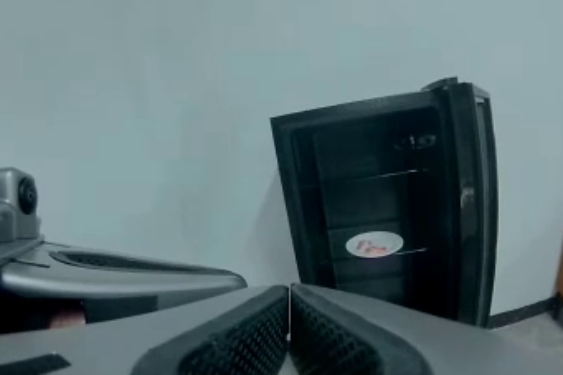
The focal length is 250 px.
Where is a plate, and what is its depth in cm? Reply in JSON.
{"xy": [377, 245], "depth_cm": 66.0}
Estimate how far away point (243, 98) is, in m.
0.909
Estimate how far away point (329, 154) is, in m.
0.842
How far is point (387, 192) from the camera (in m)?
0.822
